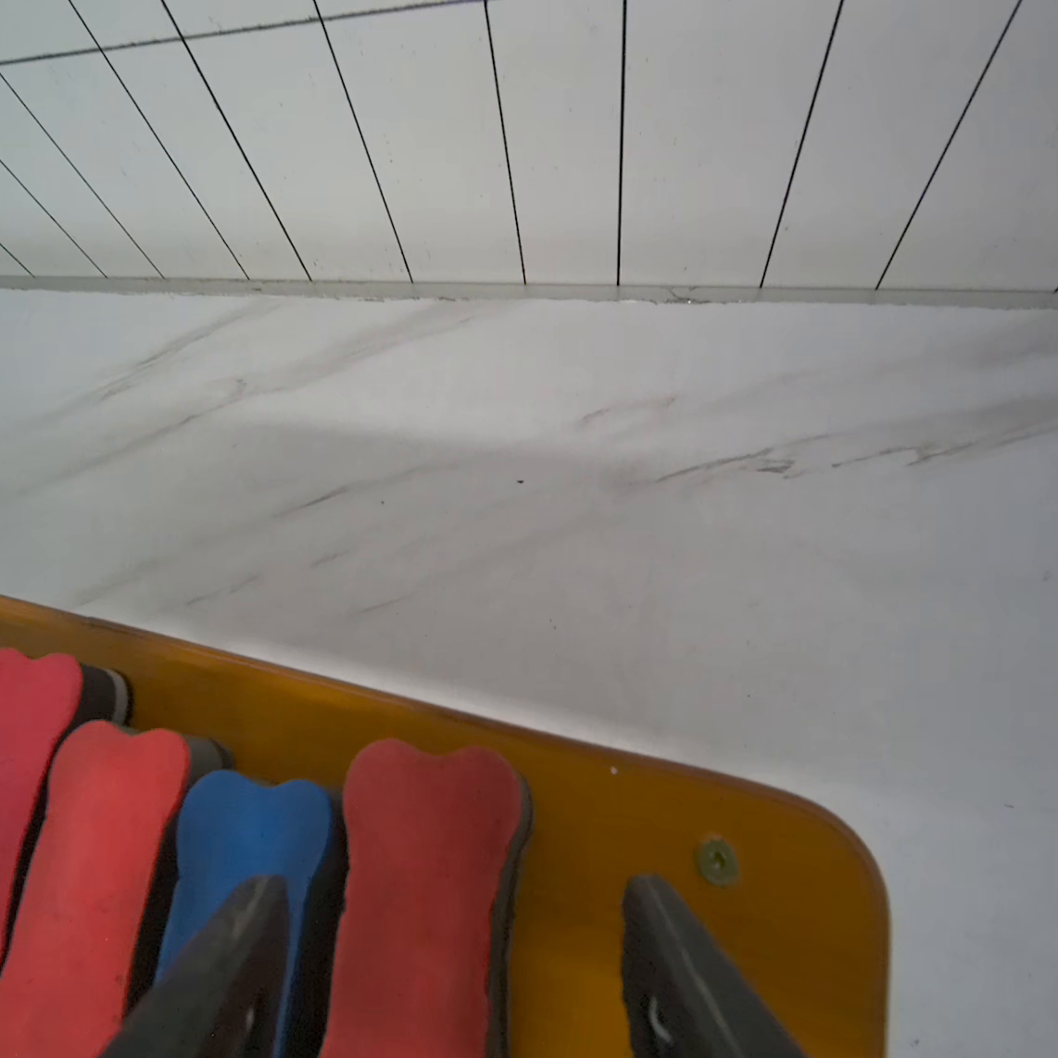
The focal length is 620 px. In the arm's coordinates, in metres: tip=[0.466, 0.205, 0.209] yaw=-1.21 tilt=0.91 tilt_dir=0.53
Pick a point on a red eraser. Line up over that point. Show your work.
Red eraser: at (434, 812)
Going straight down, the gripper lands at: (486, 902)
Error right in the picture ≈ -0.010 m
Error up in the picture ≈ 0.016 m
Picture right, in the arm's axes = (cos(yaw), sin(yaw)) = (cos(-1.21), sin(-1.21)) = (0.353, -0.936)
Picture up, in the arm's axes = (-sin(yaw), cos(yaw)) = (0.936, 0.353)
Move = error right · picture right + error up · picture up = -0.010 · (0.353, -0.936) + 0.016 · (0.936, 0.353) = (0.011, 0.015) m
Goal = tip + move = (0.466, 0.205) + (0.011, 0.015) = (0.477, 0.220) m
Length of the move = √(0.011² + 0.015²) = 0.019 m
Already lined up (within 0.02 m)? 0.019 < 0.02, so yes
